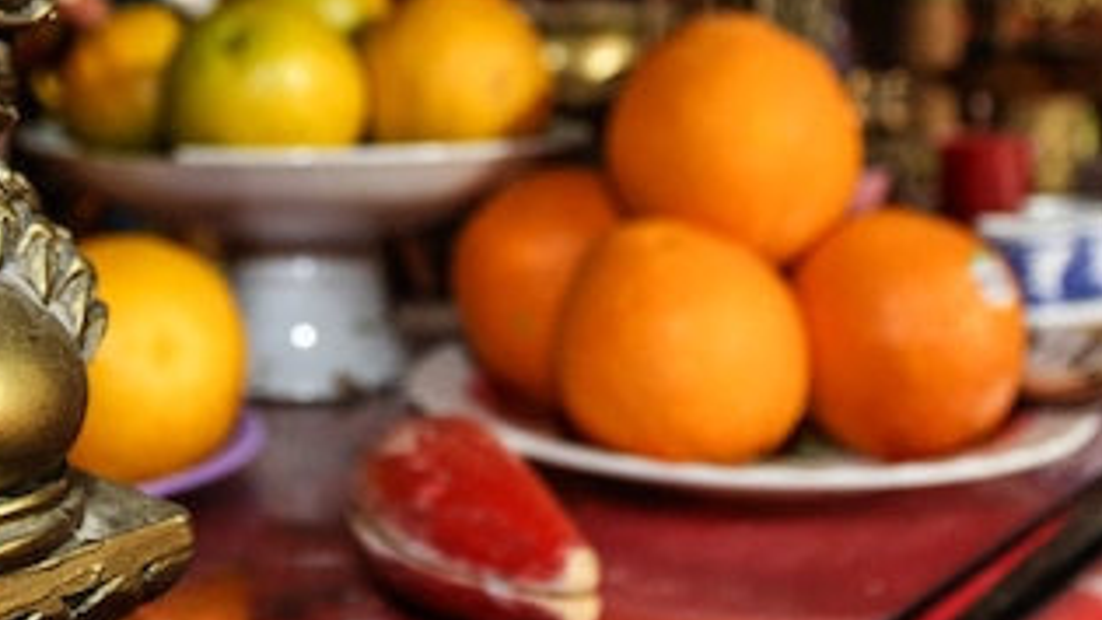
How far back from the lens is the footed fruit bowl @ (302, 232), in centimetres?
Maybe 75 centimetres.
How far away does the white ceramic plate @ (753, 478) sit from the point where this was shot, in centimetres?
It's about 61 centimetres away.
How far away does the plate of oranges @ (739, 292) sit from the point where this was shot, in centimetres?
That's 62 centimetres.
